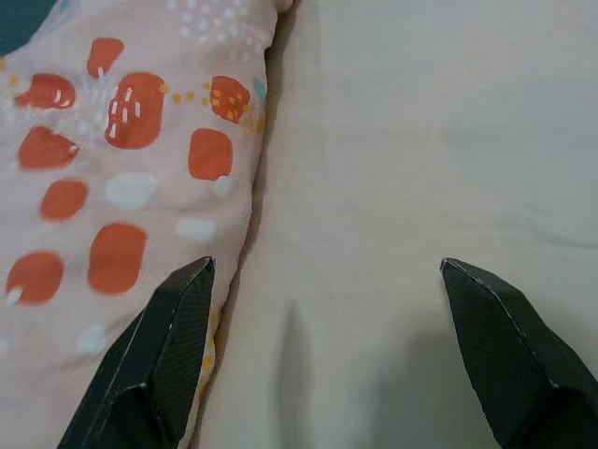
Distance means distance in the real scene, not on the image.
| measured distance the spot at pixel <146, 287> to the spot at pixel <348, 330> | 4 inches. |
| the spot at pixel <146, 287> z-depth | 7 inches. |
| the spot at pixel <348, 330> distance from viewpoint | 7 inches. |
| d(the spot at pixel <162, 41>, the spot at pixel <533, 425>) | 9 inches. |
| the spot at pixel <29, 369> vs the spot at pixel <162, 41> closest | The spot at pixel <29, 369>. |
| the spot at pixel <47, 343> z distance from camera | 6 inches. |
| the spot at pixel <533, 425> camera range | 3 inches. |
